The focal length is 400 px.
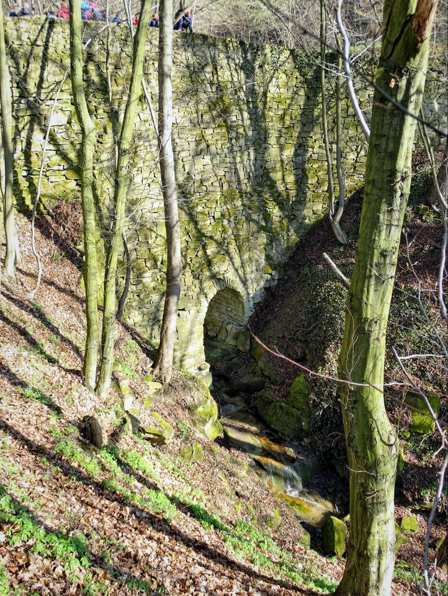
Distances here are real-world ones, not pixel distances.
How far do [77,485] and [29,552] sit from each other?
3.75 feet

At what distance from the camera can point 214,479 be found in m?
6.64

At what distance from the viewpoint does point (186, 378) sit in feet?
28.4

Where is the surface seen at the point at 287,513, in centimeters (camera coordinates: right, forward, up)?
(111, 703, -376)

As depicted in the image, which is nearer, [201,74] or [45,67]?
[45,67]

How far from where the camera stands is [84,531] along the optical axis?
3760 mm

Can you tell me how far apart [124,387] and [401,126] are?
5.40 metres

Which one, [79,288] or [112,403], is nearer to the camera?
[112,403]

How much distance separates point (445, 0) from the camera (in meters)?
5.88

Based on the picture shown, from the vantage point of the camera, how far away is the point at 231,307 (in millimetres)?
11602

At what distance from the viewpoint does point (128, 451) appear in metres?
5.56

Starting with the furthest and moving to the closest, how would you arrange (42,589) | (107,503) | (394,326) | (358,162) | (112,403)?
1. (358,162)
2. (394,326)
3. (112,403)
4. (107,503)
5. (42,589)

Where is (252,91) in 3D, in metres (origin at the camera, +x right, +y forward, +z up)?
(0.76, 10.55, 5.41)

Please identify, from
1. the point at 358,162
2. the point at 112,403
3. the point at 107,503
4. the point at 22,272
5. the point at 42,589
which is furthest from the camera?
the point at 358,162

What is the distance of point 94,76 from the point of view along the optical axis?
8352 mm

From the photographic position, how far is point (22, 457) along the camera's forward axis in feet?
13.5

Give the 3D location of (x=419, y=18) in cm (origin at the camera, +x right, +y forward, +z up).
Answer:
(134, 277, 192)

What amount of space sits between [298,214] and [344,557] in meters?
8.55

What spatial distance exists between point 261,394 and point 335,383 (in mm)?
1975

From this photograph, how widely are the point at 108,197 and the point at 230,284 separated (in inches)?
149

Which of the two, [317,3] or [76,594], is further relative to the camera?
[317,3]

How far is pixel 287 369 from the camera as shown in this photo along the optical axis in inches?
387

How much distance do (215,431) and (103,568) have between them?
4654 millimetres
